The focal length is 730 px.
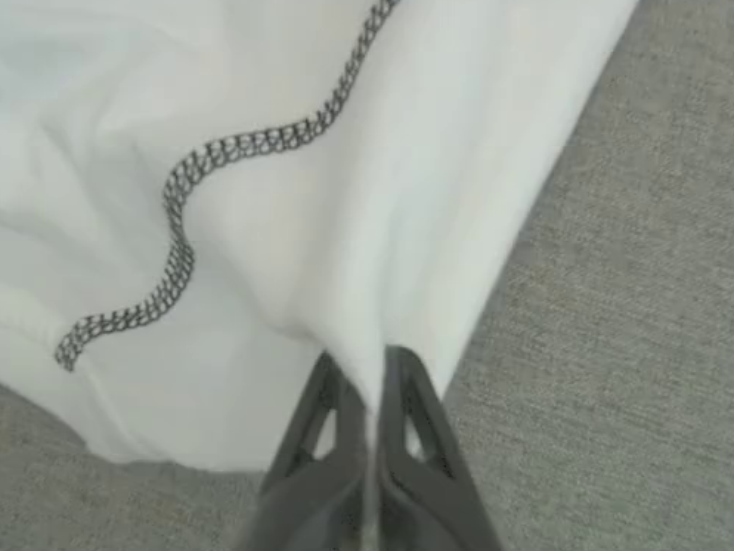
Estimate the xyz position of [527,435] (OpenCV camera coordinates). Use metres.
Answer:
(0.034, 0.034, 0.156)

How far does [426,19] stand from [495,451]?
0.088 meters

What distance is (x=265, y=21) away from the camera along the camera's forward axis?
168mm

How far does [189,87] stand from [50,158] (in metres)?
0.035

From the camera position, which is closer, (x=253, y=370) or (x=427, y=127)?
(x=427, y=127)

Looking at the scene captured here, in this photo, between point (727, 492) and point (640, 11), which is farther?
point (640, 11)

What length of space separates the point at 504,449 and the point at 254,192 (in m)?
0.075

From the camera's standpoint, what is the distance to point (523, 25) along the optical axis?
151 mm

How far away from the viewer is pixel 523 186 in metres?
0.142

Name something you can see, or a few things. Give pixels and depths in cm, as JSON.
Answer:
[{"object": "garment", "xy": [16, 64], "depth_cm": 16.6}]

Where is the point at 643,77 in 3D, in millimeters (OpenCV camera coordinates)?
(64, -45, 171)

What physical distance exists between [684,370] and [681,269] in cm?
2.2

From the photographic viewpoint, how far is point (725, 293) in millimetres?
160

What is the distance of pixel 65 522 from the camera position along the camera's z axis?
16.0 cm

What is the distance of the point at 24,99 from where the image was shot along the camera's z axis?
16.6 cm

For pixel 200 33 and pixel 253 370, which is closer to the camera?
pixel 253 370

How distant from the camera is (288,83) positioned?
0.161m

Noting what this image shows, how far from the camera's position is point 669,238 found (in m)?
0.163
